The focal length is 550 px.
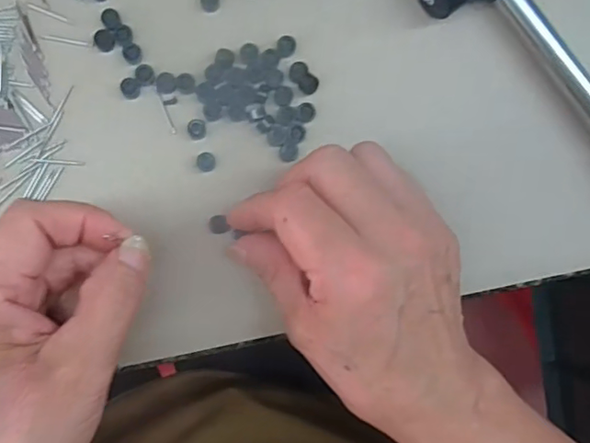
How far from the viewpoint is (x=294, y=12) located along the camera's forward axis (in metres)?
0.27

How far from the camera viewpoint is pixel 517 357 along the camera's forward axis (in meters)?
0.53

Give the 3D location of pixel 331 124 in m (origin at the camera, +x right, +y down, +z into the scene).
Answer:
(0.016, -0.045, 0.271)

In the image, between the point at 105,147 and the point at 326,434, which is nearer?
the point at 105,147

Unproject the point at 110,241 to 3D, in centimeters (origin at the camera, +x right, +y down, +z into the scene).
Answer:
(-7.1, 0.8, 20.7)

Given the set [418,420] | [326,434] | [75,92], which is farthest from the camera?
[326,434]

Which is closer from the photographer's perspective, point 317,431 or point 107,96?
point 107,96

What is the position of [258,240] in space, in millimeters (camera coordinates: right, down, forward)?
(-17, 9, 250)

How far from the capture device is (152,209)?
0.863 ft

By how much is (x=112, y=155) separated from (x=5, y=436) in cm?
13.5

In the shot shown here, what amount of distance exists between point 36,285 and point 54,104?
10.1 centimetres

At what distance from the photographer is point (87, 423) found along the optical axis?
0.19 meters

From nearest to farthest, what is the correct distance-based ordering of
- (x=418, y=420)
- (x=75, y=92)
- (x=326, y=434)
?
(x=418, y=420)
(x=75, y=92)
(x=326, y=434)

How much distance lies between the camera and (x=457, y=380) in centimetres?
23.3

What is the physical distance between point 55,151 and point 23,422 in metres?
0.13

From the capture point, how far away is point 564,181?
0.29 metres

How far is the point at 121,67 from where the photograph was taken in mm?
259

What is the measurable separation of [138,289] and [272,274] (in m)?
0.06

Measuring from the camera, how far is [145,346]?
0.26 m

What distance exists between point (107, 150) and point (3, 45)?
67 mm

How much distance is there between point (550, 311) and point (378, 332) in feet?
1.25

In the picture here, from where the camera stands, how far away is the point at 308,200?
0.22 metres

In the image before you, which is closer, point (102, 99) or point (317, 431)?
point (102, 99)
